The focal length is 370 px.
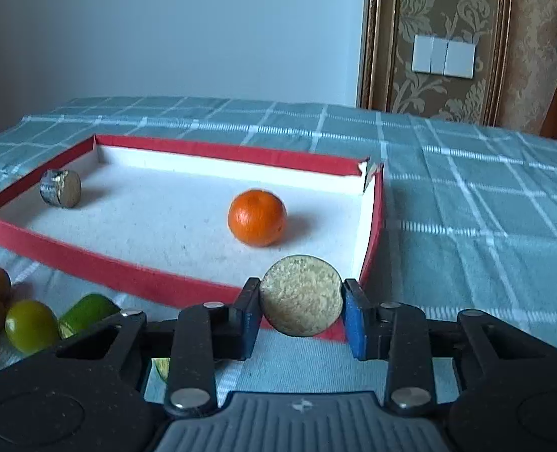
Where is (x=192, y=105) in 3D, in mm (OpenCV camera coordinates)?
(-154, -210, 633)

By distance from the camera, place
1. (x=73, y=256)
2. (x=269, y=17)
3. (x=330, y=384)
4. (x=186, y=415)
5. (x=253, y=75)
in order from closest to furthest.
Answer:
(x=186, y=415)
(x=330, y=384)
(x=73, y=256)
(x=269, y=17)
(x=253, y=75)

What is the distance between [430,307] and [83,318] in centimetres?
21.0

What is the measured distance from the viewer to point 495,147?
50.5 centimetres

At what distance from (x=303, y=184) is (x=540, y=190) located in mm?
298

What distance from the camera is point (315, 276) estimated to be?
130 mm

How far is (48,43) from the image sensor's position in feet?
2.54

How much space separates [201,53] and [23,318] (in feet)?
2.65

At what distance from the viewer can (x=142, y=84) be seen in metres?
0.86

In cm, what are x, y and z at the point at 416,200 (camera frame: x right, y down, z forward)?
(13.6, -2.4, 35.7)

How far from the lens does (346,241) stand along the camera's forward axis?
0.29 m

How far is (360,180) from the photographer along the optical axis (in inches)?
13.78

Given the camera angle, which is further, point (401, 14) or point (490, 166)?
point (401, 14)

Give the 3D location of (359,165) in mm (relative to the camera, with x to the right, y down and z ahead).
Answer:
(76, -57, 344)

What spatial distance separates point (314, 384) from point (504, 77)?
98.5 cm

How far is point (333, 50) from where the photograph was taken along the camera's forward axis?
839 millimetres

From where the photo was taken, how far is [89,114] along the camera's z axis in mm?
610

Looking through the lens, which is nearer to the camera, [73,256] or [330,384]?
[330,384]

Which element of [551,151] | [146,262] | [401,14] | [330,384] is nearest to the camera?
[330,384]

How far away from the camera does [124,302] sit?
0.756ft

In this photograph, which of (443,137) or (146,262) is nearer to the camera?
(146,262)

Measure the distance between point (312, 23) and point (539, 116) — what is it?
2.506 ft

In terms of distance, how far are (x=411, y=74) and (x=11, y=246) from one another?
860mm
